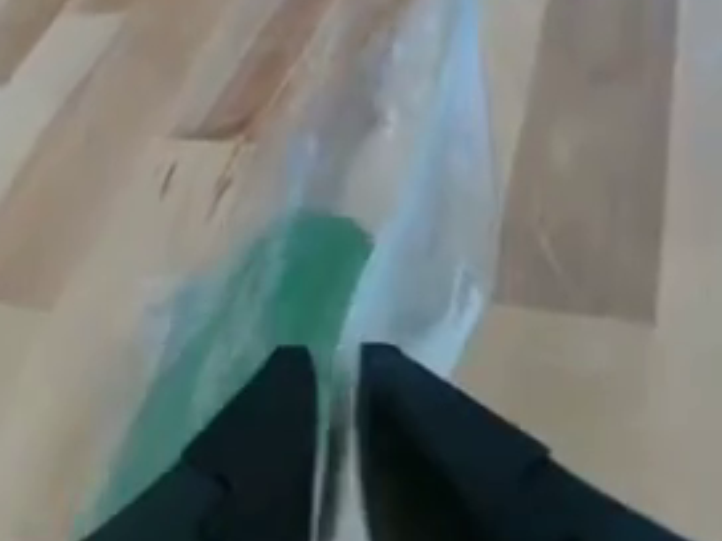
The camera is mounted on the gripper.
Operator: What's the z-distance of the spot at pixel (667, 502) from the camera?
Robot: It's roughly 21.1cm from the lens.
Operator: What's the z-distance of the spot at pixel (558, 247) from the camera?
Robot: It's roughly 26.0cm from the lens.
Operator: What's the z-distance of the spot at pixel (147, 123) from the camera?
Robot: It's roughly 32.6cm from the lens.
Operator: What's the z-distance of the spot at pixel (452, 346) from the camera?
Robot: It's roughly 24.4cm from the lens.
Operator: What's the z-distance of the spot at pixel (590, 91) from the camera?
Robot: It's roughly 29.9cm from the lens.
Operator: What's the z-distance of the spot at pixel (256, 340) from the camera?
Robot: It's roughly 25.4cm from the lens.
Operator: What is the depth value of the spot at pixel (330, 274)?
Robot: I'd estimate 26.5cm.
